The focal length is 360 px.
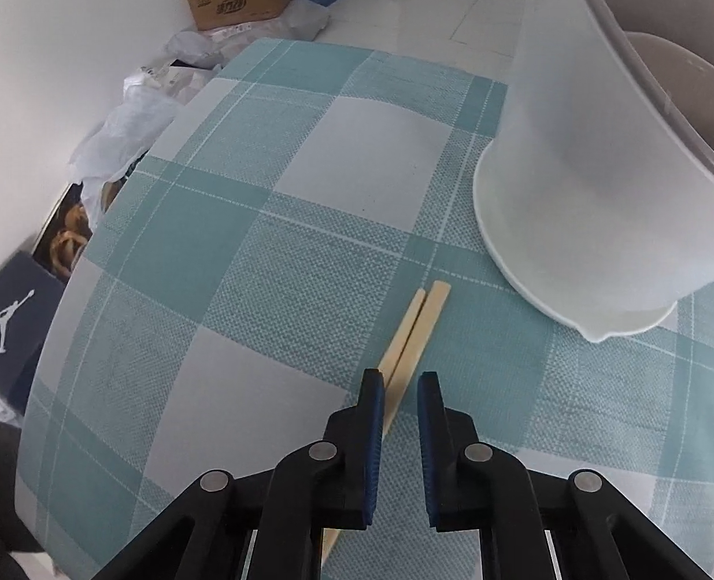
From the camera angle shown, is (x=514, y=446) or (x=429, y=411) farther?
(x=514, y=446)

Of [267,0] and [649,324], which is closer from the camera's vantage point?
[649,324]

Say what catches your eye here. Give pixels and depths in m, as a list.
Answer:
- white utensil holder (595, 166): 0.065 m

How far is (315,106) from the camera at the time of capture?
187mm

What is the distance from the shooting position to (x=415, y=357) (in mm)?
132

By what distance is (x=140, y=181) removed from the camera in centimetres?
17.8

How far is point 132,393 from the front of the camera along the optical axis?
13.6 cm

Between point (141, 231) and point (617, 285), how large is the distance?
21.4 centimetres

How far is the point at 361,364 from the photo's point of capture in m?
0.135

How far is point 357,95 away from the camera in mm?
188

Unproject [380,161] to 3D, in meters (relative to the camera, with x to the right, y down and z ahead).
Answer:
(0.011, -0.064, 0.169)

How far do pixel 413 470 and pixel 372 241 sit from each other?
0.312 ft

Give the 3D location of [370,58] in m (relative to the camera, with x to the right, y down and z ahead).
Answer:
(0.004, -0.154, 0.202)

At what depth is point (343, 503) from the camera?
0.212ft

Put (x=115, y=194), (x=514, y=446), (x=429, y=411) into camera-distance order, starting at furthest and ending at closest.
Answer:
(x=115, y=194)
(x=514, y=446)
(x=429, y=411)

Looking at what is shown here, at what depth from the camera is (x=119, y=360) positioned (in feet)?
0.464

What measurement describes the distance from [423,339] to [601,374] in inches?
3.18

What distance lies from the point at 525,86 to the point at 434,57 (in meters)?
0.957
